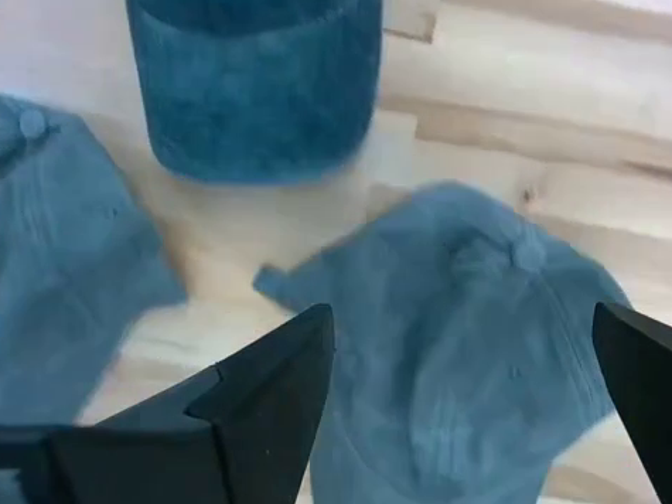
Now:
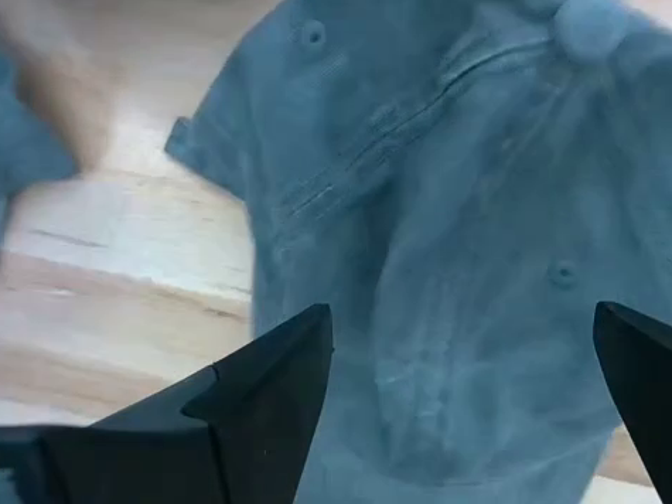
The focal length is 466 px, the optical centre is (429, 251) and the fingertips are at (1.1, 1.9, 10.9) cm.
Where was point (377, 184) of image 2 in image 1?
[411, 323]
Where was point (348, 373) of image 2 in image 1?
[392, 435]
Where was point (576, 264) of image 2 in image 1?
[525, 369]
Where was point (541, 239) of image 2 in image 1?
[505, 355]
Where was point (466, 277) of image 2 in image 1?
[464, 376]
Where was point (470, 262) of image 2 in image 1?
[466, 368]
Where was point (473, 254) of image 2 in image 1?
[468, 363]
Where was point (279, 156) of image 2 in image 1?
[359, 311]
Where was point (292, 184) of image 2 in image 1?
[363, 327]
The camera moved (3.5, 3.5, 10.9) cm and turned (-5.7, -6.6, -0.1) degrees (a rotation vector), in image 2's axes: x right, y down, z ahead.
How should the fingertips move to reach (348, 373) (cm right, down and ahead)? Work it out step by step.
Match in image 1: (392, 435)
Lens distortion: small
Corrected for the turn = (392, 435) rotated by (5.7, 6.6, 0.1) degrees = (446, 383)
Disparity in x = 446 − 348 = 98 px
Pixels from centre = 446 − 429 = 17 px
Depth = (focal length × move right − pixels from centre × move ahead) / disparity = (466 × 3.5 − 17 × 10.9) / 98 = (1631 − 185.3) / 98 = 1445.7 / 98 = 14.8 cm
Right of the camera = (x − centre x) × depth / focal length = (348 − 429) × 14.8 / 466 = -2.6 cm
Down from the camera = (y − centre y) × depth / focal length = (373 − 251) × 14.8 / 466 = 3.9 cm
From the fingertips = (right, down, depth) − fingertips = (-2.6, 3.9, 14.8) − (1.1, 1.9, 10.9) = (-3.7, 2.0, 3.9) cm
Between the fingers? no
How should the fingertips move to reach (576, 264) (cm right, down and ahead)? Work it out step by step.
Match in image 1: (525, 369)
Lens distortion: small
Corrected for the turn = (525, 369) rotated by (5.7, 6.6, 0.1) degrees = (580, 324)
Disparity in y = 324 − 264 = 60 px
Pixels from centre = 324 − 251 = 73 px
Depth = (focal length × move down − pixels from centre × move ahead) / disparity = (466 × 3.5 − 73 × 10.9) / 60 = (1631 − 795.7) / 60 = 835.3 / 60 = 13.9 cm
Right of the camera = (x − centre x) × depth / focal length = (576 − 429) × 13.9 / 466 = 4.4 cm
Down from the camera = (y − centre y) × depth / focal length = (264 − 251) × 13.9 / 466 = 0.4 cm
From the fingertips = (right, down, depth) − fingertips = (4.4, 0.4, 13.9) − (1.1, 1.9, 10.9) = (3.3, -1.5, 3.0) cm
Between the fingers? no
